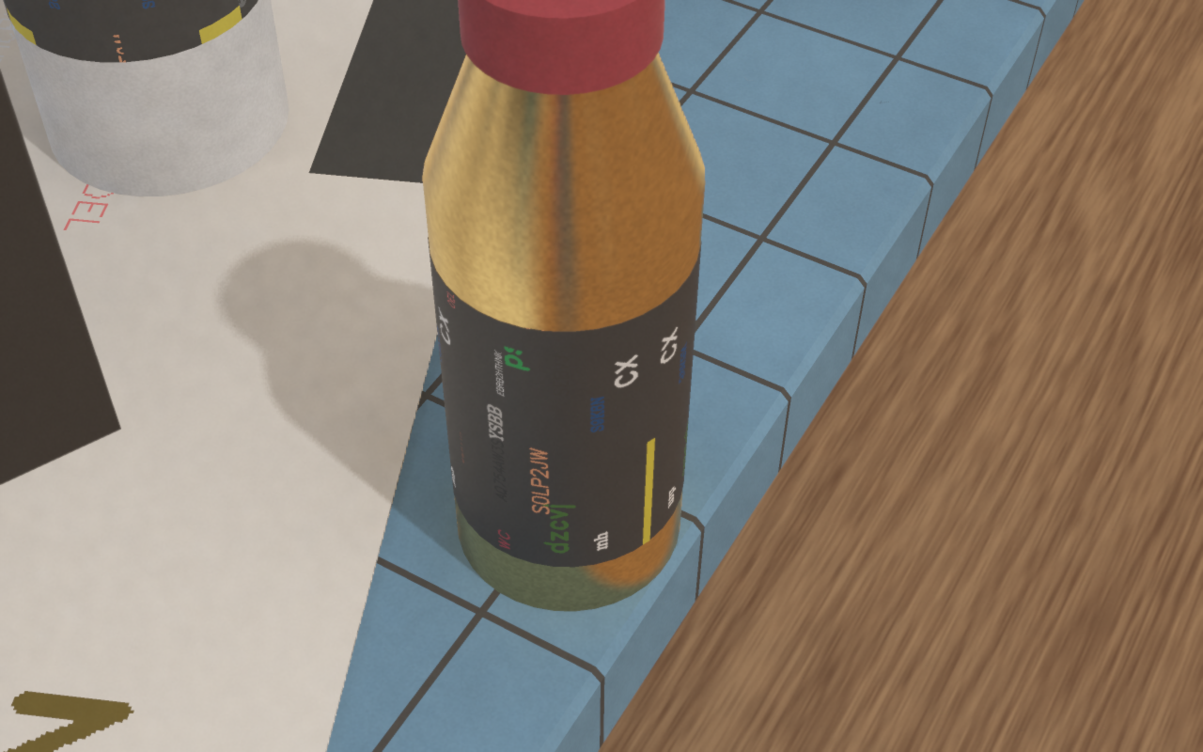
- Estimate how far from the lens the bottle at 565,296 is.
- 24.6 centimeters
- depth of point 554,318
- 25.0 centimeters
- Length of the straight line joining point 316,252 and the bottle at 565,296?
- 14.4 centimeters
